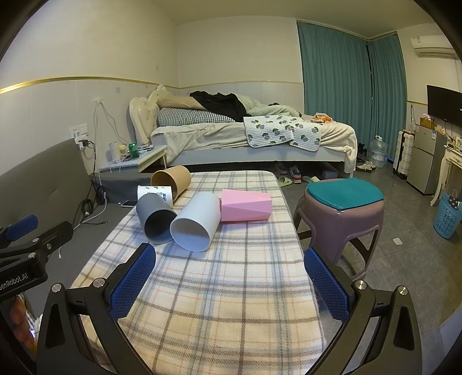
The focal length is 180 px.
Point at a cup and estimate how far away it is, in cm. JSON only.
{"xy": [193, 229], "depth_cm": 30.8}
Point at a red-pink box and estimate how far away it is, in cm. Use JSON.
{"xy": [239, 204], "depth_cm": 32.7}
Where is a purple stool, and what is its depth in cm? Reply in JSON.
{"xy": [332, 227], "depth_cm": 45.1}
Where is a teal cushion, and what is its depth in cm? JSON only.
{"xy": [345, 193], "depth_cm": 51.0}
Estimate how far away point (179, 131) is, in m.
1.503
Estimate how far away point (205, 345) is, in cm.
14.4
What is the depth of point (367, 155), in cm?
237.0
